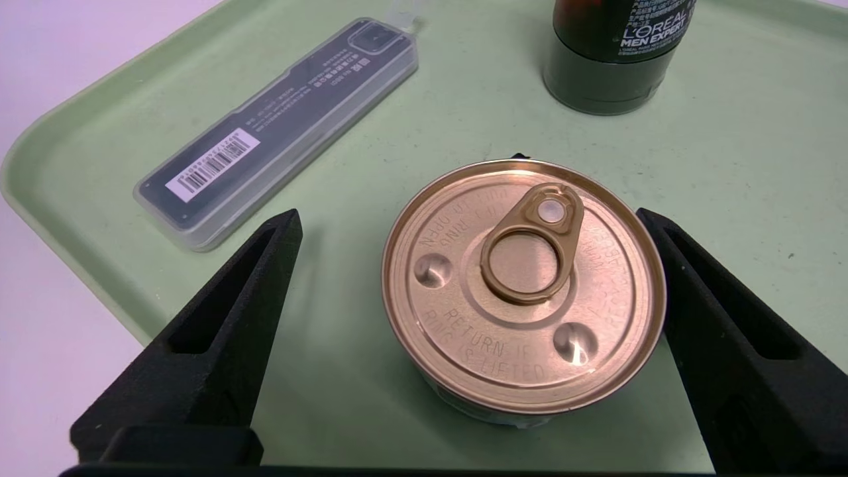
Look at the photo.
Q: The bottle seen at [619, 35] sits toward which compass direction, west or east, if this photo was taken with the camera level and looking north?
A: east
Q: If you rescaled a life-size picture of the gold pull-tab seen at [546, 214] to the real size of the can seen at [525, 280], would it get smaller?
A: no
